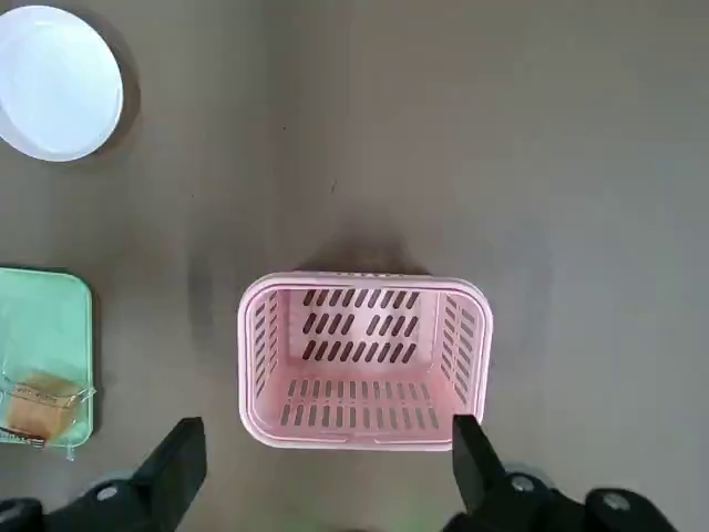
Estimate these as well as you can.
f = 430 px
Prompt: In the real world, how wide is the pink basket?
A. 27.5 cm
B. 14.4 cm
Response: A. 27.5 cm

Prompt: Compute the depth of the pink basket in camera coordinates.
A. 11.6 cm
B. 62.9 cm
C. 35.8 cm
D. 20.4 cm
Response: B. 62.9 cm

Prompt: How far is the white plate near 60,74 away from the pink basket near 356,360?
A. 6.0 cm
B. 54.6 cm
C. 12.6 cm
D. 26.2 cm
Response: B. 54.6 cm

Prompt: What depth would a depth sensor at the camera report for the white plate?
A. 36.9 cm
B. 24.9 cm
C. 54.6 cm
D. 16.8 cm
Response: C. 54.6 cm

